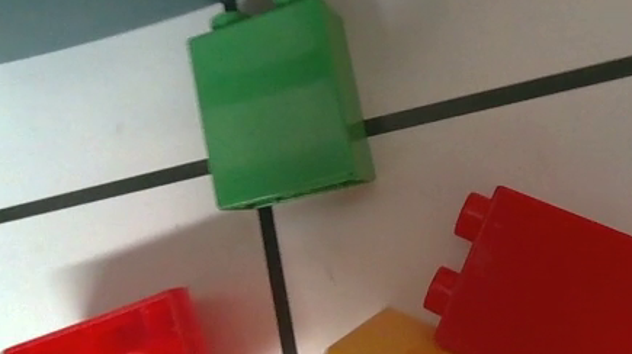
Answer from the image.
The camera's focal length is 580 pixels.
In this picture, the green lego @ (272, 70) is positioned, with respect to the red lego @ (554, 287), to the left.
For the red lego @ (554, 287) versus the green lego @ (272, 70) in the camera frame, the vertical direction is down.
